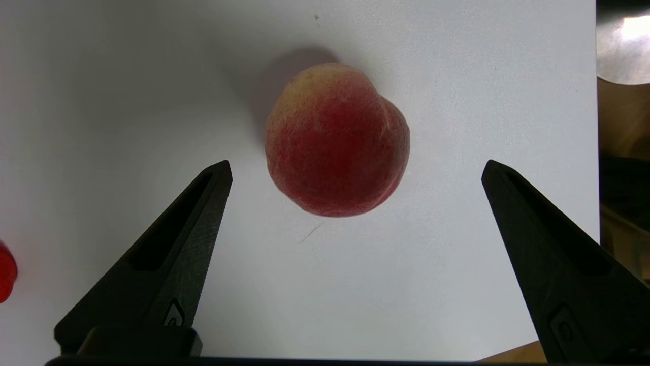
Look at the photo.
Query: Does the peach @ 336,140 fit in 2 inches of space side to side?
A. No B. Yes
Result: A
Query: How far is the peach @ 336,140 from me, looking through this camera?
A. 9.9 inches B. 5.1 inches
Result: B
